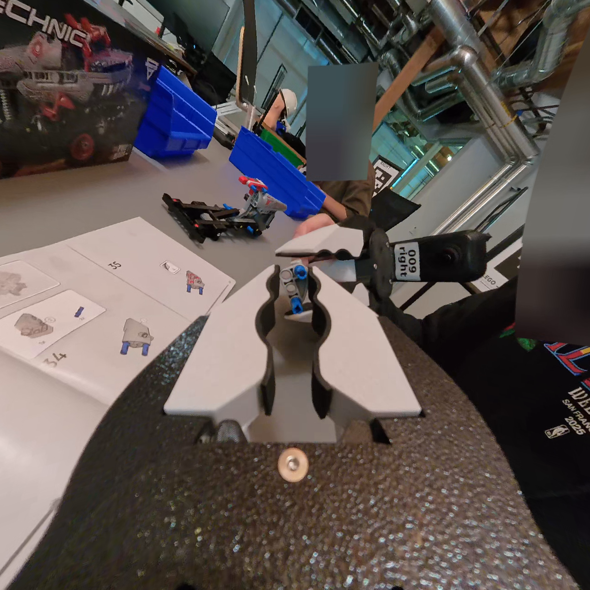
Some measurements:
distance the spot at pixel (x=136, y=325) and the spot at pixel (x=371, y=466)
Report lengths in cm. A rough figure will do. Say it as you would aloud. Nineteen centimetres.
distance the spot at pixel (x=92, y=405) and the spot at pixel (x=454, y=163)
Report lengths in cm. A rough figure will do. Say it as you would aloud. Four hundred sixty-three centimetres.
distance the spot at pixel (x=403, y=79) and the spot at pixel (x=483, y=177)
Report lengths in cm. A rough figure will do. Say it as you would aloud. One hundred seventy-six centimetres.
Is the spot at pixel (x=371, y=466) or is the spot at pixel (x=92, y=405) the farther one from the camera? The spot at pixel (x=92, y=405).
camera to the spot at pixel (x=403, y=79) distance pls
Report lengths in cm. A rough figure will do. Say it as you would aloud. Three hundred eighteen centimetres.
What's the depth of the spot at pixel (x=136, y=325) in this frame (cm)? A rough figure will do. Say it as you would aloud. Eighteen centimetres.
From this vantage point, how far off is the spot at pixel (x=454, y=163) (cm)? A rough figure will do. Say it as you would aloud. Three hundred fifty-seven centimetres.
